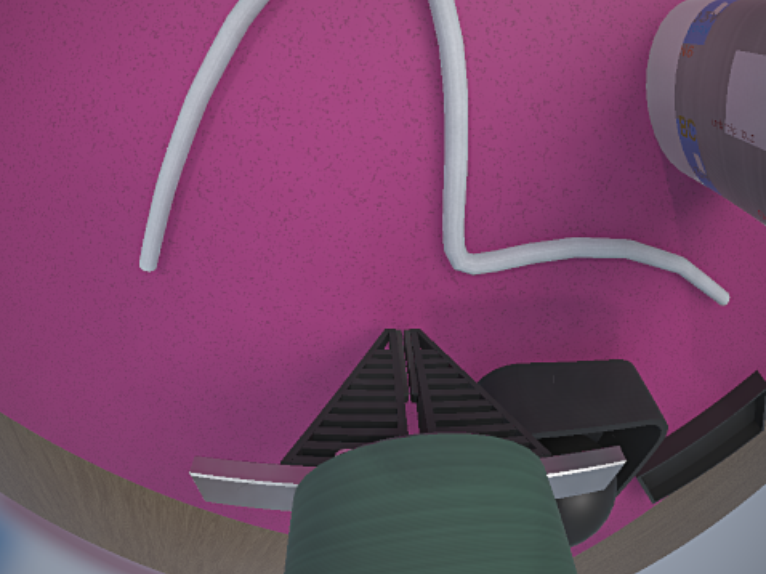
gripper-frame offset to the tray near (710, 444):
Right: 231 mm, then down: 108 mm, then back: 4 mm.
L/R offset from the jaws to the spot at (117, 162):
Left: 96 mm.
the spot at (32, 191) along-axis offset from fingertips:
9 mm.
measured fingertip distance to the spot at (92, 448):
228 mm.
